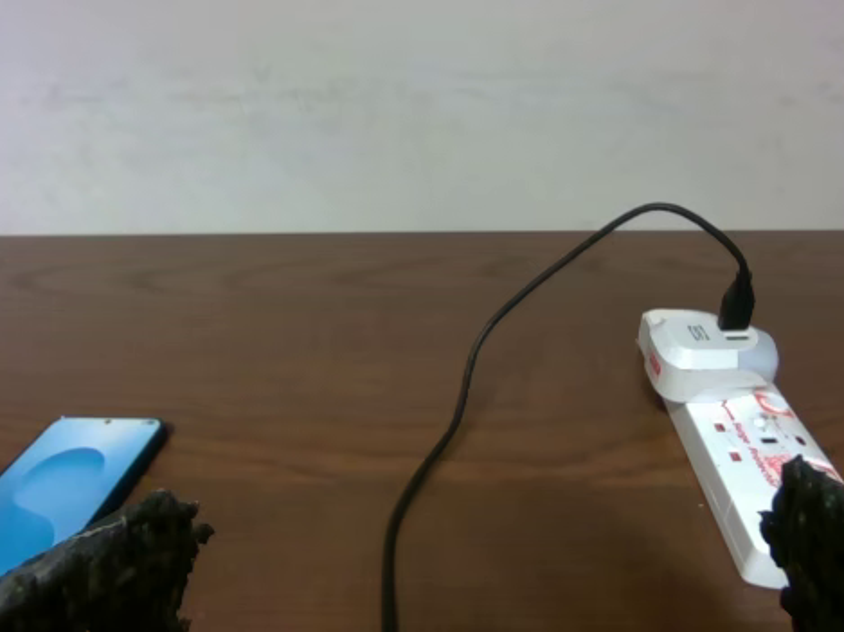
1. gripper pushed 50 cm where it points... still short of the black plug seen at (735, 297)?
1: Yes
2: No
2: No
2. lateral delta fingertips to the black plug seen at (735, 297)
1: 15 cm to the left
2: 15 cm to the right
2: 15 cm to the right
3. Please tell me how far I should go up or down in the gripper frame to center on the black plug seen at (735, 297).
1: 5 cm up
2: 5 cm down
2: 5 cm down
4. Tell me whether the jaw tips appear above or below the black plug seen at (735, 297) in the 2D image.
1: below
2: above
1: below
